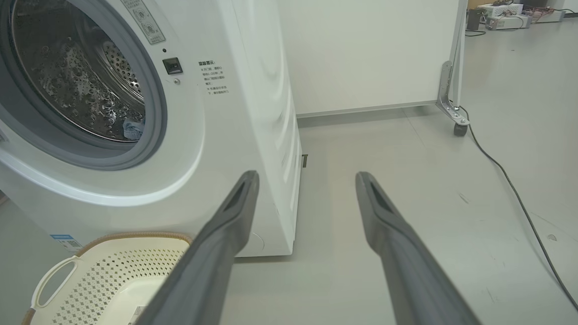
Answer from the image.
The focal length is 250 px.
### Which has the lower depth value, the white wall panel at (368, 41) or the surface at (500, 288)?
The surface at (500, 288).

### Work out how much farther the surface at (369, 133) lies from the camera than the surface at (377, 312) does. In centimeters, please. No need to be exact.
53 centimeters.

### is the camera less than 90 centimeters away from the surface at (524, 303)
Yes.

